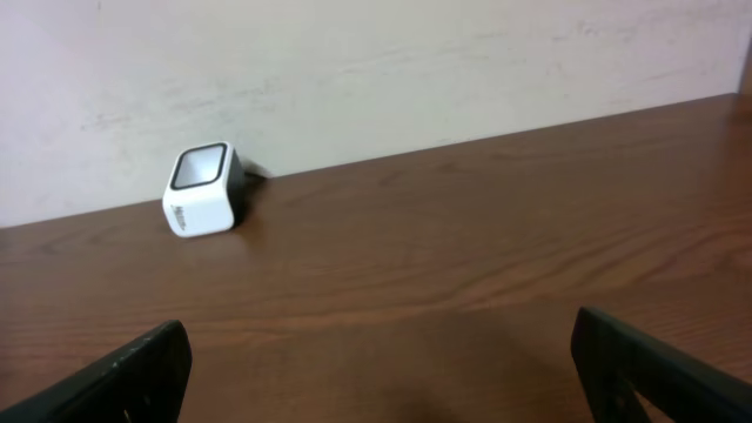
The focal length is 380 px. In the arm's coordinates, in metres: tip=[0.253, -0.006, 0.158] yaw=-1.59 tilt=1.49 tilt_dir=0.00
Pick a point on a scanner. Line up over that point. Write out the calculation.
Scanner: pixel (202, 192)
Where the gripper would land: below the image
Error right in the image ≈ -0.241 m
Error up in the image ≈ 0.359 m
Image right, in the arm's axes = (cos(yaw), sin(yaw)) = (cos(-1.59), sin(-1.59)) = (-0.019, -1.000)
Image up, in the arm's axes = (-sin(yaw), cos(yaw)) = (1.000, -0.019)
Move = error right * image right + error up * image up = -0.241 * (-0.019, -1.000) + 0.359 * (1.000, -0.019) = (0.364, 0.234) m
Target = tip + move = (0.253, -0.006) + (0.364, 0.234) = (0.617, 0.228) m
Distance to move = sqrt(0.364^2 + 0.234^2) = 0.433 m
Lined up to begin with (within 0.02 m)? 0.433 >= 0.02, so no
